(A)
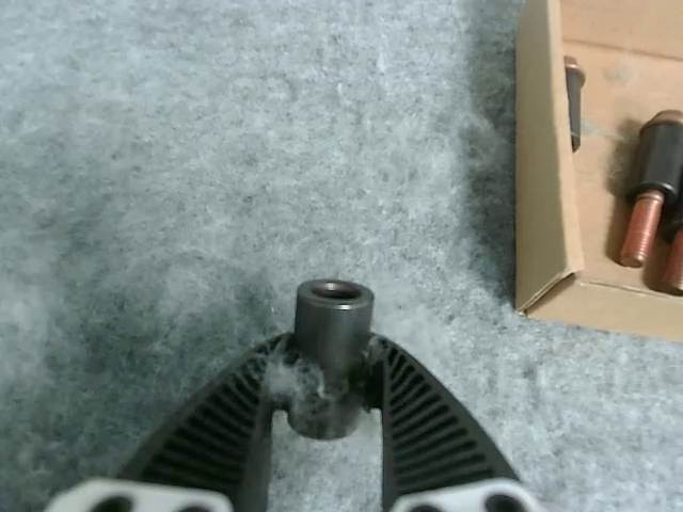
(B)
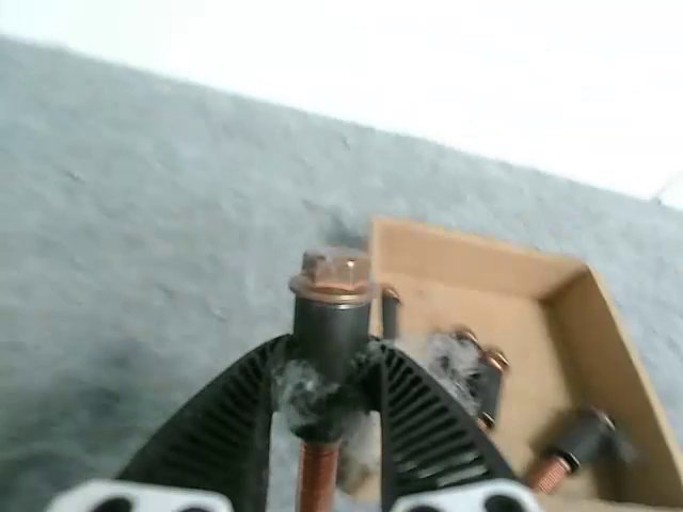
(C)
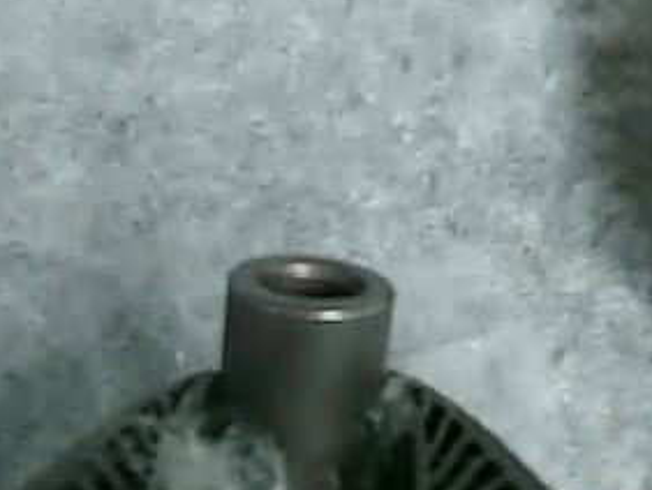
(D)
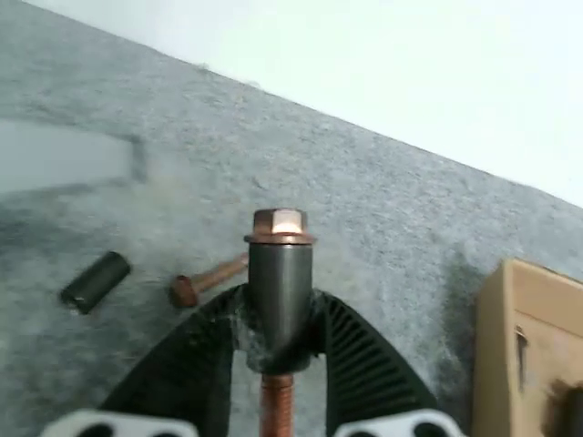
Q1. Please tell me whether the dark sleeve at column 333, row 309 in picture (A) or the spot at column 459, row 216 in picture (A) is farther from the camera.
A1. spot at column 459, row 216 in picture (A)

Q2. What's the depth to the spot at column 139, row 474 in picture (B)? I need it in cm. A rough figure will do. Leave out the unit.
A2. 8

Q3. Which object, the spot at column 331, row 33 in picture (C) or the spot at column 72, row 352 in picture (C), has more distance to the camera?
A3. spot at column 331, row 33 in picture (C)

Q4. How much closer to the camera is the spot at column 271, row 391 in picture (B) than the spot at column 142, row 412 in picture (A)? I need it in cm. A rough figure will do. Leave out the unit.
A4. 4

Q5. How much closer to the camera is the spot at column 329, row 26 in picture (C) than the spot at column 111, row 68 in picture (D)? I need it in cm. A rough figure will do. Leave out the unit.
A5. 22

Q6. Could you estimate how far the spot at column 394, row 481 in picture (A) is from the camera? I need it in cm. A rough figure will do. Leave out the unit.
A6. 8

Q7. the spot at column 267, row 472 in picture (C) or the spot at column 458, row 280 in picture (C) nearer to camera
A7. spot at column 267, row 472 in picture (C)

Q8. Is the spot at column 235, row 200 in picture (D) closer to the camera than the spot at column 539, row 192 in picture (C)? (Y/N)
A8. N

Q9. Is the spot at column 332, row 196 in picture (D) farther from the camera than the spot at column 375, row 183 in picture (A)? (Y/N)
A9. Y

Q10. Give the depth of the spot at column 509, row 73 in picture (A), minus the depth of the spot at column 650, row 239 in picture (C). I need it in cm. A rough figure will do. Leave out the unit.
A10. 5

